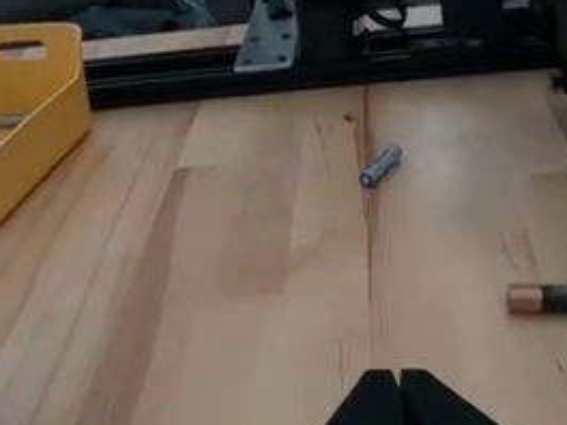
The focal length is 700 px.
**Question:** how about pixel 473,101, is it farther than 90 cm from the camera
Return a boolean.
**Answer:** false

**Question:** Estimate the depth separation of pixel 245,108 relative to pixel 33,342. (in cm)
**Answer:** 21.2 cm

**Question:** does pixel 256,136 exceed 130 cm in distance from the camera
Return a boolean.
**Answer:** false

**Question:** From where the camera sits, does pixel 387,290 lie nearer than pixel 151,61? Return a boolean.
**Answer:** true

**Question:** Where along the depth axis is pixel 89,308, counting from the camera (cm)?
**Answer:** 39.5 cm

